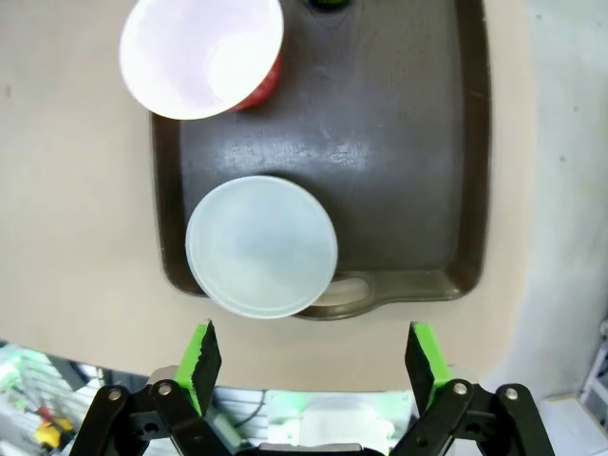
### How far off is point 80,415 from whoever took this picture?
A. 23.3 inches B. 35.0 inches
A

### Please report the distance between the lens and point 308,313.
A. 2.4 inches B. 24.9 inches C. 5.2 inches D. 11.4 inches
D

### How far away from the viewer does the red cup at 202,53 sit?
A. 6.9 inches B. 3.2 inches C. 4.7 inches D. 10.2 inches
A

